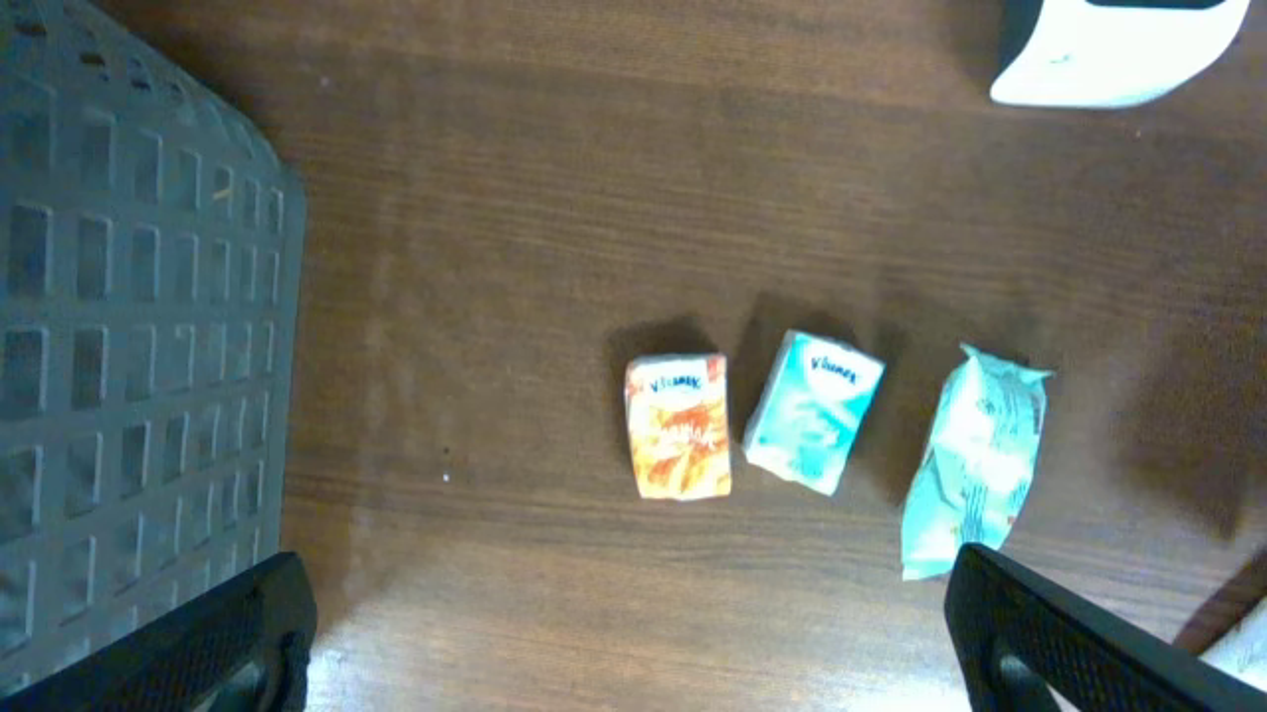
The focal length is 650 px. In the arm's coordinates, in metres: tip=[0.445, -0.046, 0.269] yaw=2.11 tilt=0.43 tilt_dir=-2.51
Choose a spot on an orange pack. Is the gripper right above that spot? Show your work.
Orange pack: at (676, 384)
Where the gripper would land: (652, 409)
Offset right in the picture ~ 0.013 m
Offset up in the picture ~ 0.014 m
Picture right, in the arm's axes = (cos(yaw), sin(yaw)) = (cos(2.11), sin(2.11)) = (-0.513, 0.858)
Picture up, in the arm's axes = (-sin(yaw), cos(yaw)) = (-0.858, -0.513)
Move = offset right * picture right + offset up * picture up = 0.013 * (-0.513, 0.858) + 0.014 * (-0.858, -0.513) = (-0.019, 0.004) m
New position = tip + move = (0.445, -0.046) + (-0.019, 0.004) = (0.426, -0.042) m
Length of the move = sqrt((-0.019)**2 + 0.004**2) = 0.019 m
Lined up (within 0.02 m)? 0.019 < 0.02, so yes
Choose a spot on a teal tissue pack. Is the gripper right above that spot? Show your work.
Teal tissue pack: at (824, 376)
Where the gripper would land: (652, 409)
Offset right in the picture ~ 0.091 m
Offset up in the picture ~ 0.019 m
Picture right, in the arm's axes = (cos(yaw), sin(yaw)) = (cos(2.11), sin(2.11)) = (-0.513, 0.858)
Picture up, in the arm's axes = (-sin(yaw), cos(yaw)) = (-0.858, -0.513)
Move = offset right * picture right + offset up * picture up = 0.091 * (-0.513, 0.858) + 0.019 * (-0.858, -0.513) = (-0.063, 0.068) m
New position = tip + move = (0.445, -0.046) + (-0.063, 0.068) = (0.382, 0.022) m
Length of the move = sqrt((-0.063)**2 + 0.068**2) = 0.093 m
Lined up (within 0.02 m)? 0.093 >= 0.02, so no
